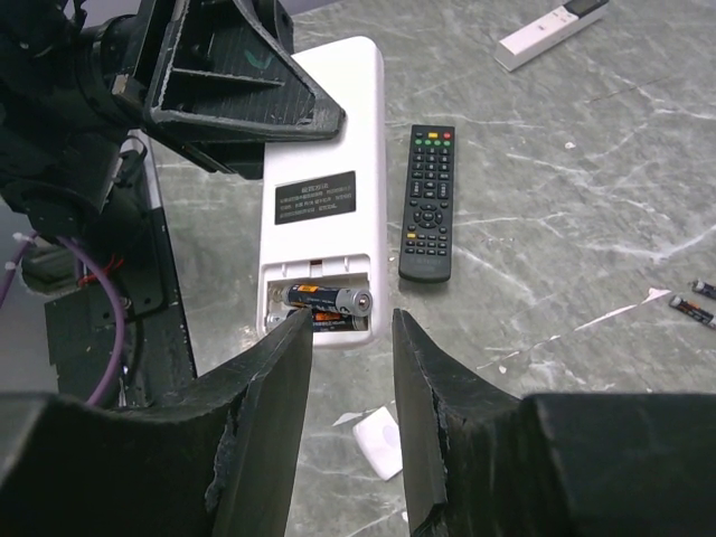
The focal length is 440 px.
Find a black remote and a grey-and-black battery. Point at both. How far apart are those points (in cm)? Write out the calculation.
Black remote: pixel (426, 235), depth ≈ 41.2 cm
Grey-and-black battery: pixel (344, 301), depth ≈ 16.2 cm
Gap across the image ≈ 7.7 cm
Depth gap = 41.2 − 16.2 = 25.0 cm
Straight-line distance = √(gap across the image² + depth gap²) = √(7.7² + 25.0²) = 26.2 cm
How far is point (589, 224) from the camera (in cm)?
43.3
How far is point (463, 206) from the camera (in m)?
0.45
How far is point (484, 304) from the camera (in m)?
0.41
